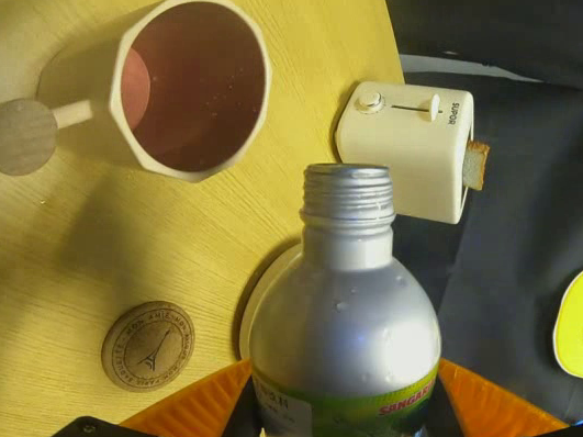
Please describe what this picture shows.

A silver metal bottle is positioned between the orange fingers of a gripper above a wood-grain surface, with a beige mug, a small white toaster holding bread, and a round wooden disc nearby.

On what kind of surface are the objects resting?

A light wood-grain tabletop

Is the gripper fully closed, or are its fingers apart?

Its fingers are apart, around a bottle.

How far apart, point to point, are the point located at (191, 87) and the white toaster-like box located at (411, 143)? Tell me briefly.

roughly 0.275 metres

